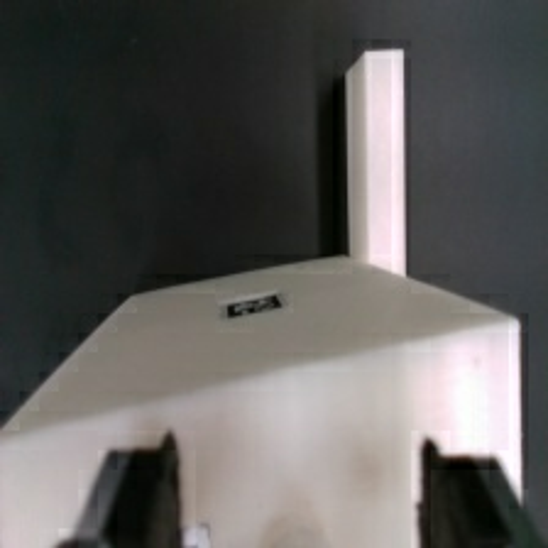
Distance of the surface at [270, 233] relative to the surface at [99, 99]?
9.9 centimeters
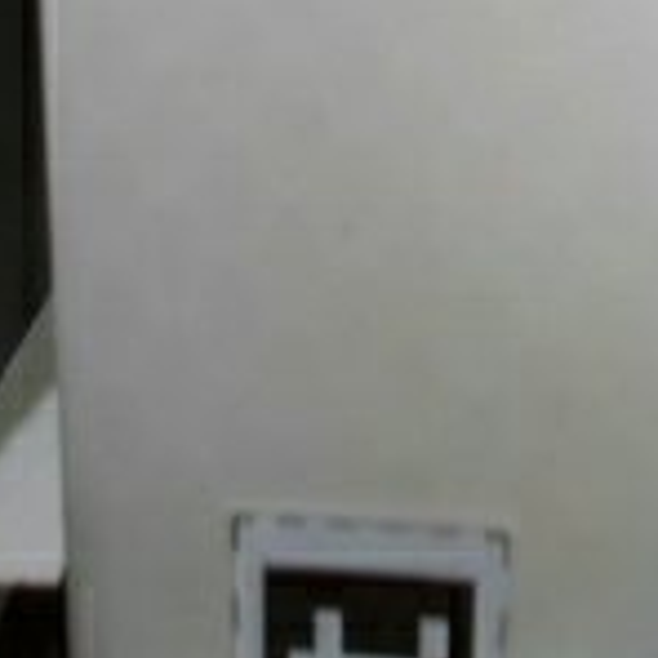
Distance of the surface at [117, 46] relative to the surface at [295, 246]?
1.8 centimeters
